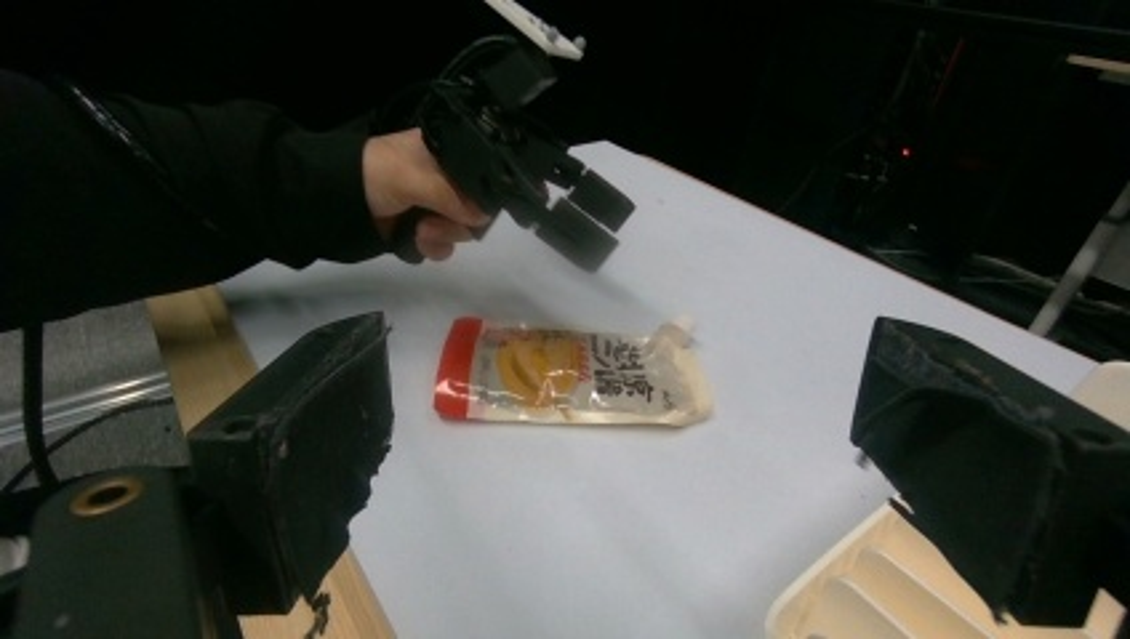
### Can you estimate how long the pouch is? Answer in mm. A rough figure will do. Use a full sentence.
Along its longest axis, the pouch measures 170 millimeters.

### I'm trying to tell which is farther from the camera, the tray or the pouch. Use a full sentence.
Of the tray and the pouch, the more distant from the viewpoint is the pouch.

